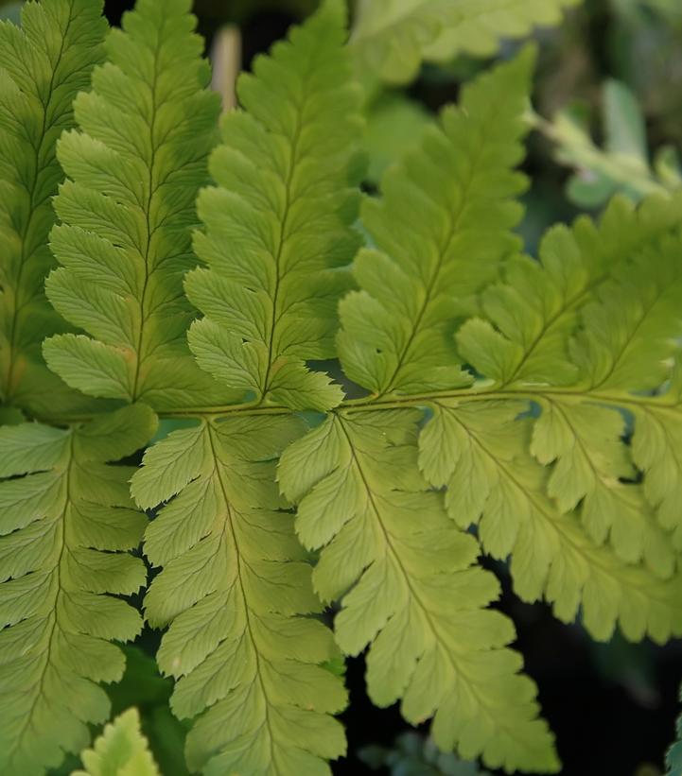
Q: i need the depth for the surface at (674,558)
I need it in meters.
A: 0.167 m
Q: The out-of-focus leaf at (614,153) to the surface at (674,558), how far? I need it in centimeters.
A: 13.0 cm
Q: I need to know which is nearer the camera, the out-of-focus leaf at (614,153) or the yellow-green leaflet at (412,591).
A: the yellow-green leaflet
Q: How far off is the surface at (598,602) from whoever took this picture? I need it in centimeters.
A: 16.8 cm
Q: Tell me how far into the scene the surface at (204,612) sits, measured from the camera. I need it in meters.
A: 0.165 m
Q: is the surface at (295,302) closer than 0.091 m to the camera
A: no
